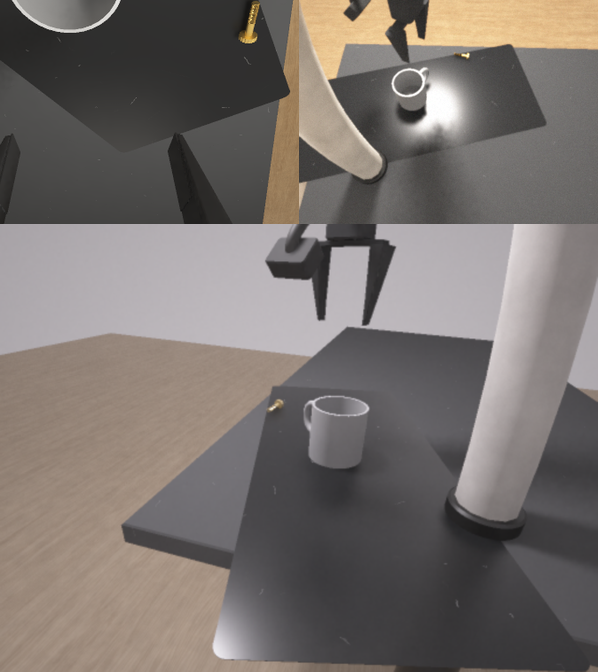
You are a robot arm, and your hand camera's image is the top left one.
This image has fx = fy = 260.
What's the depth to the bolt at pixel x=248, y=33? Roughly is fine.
Roughly 31 cm
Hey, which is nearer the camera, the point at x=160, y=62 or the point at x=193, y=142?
The point at x=160, y=62
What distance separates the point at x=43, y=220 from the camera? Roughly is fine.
Roughly 81 cm
